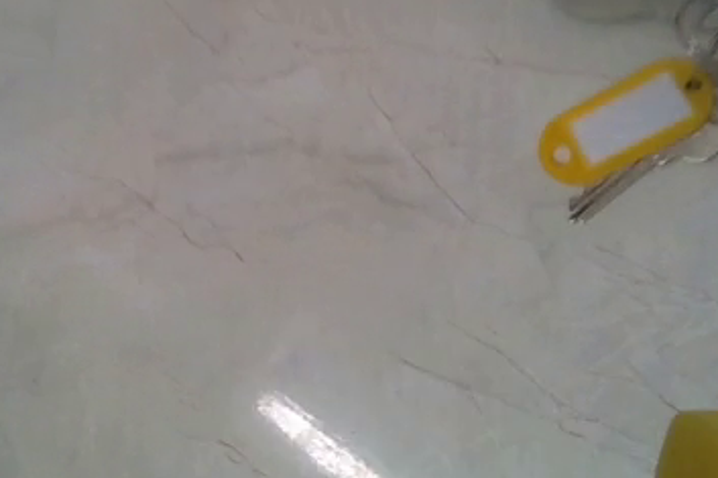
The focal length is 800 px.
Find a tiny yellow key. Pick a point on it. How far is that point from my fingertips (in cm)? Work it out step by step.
Where the fingertips would meet: at (255, 458), depth ≈ 9.3 cm
Tiny yellow key: at (662, 104), depth ≈ 22.0 cm
Forward = object depth − fingertip depth = 22.0 − 9.3 = 12.7 cm
Right of the fingertips ≈ 11.5 cm
Down from the fingertips ≈ -5.0 cm
Straight-line distance = √(forward² + right² + down²) = √(12.7² + 11.5² + (-5.0)²) = 17.8 cm
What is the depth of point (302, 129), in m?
0.289
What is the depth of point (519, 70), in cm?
24.6
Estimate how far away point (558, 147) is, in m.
0.235
